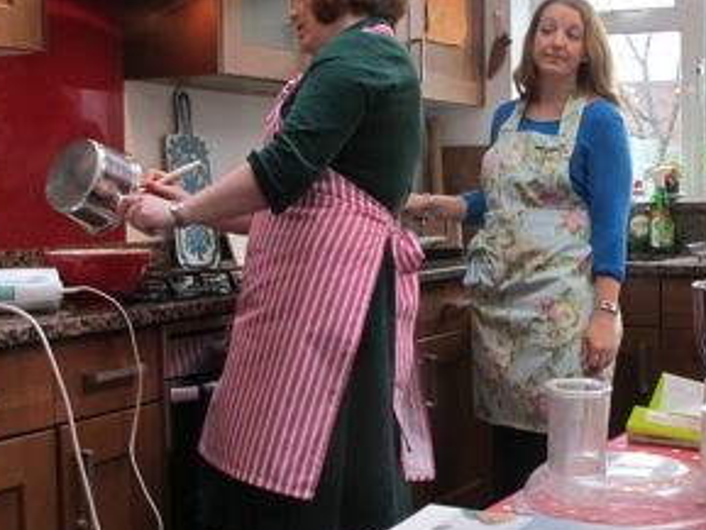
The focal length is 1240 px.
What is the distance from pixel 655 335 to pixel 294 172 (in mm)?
1817

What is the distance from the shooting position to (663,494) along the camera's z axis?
3.67 ft

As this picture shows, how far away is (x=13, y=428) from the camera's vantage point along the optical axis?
205 centimetres

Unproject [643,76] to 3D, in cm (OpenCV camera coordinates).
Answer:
(98, -64, 408)

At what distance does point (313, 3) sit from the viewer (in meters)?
2.13

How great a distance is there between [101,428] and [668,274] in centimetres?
182

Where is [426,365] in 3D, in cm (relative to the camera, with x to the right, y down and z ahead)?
(19, 25, 313)

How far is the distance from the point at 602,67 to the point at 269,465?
1.02 meters

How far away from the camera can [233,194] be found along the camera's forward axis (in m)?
2.04

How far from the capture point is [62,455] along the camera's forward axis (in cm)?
214

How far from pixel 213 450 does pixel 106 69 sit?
1.19 metres

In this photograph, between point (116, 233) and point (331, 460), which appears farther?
point (116, 233)

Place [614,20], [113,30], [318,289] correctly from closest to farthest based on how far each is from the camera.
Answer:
[318,289]
[113,30]
[614,20]

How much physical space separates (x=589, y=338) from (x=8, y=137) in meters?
1.32

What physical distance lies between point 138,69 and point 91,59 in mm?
122

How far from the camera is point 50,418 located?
2111mm

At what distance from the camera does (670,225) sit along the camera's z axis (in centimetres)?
385

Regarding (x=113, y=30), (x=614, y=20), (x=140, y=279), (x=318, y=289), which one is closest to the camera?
(x=318, y=289)

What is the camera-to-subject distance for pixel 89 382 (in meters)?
2.18

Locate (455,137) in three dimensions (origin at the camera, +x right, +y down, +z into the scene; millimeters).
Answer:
(348, -430, 4177)

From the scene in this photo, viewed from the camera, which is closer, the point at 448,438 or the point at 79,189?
the point at 79,189

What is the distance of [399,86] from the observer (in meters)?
2.04
